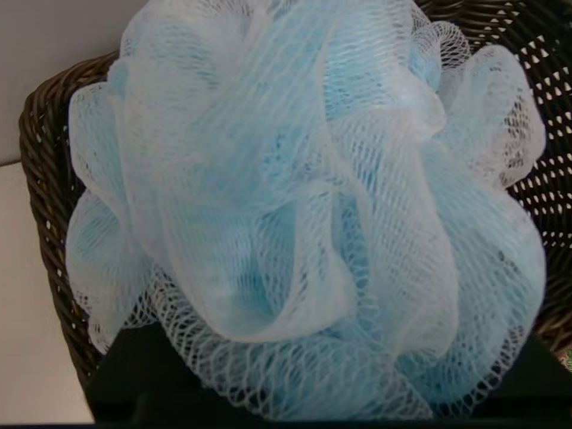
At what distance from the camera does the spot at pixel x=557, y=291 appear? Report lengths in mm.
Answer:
~204 mm.
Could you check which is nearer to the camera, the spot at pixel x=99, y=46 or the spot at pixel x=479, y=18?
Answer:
The spot at pixel x=99, y=46.
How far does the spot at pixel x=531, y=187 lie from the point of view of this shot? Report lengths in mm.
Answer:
~249 mm.
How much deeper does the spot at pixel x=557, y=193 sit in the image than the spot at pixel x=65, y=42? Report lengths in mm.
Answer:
~55 mm.
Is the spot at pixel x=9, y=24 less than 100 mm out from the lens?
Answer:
No.
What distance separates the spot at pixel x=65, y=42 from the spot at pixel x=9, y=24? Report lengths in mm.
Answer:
~24 mm.
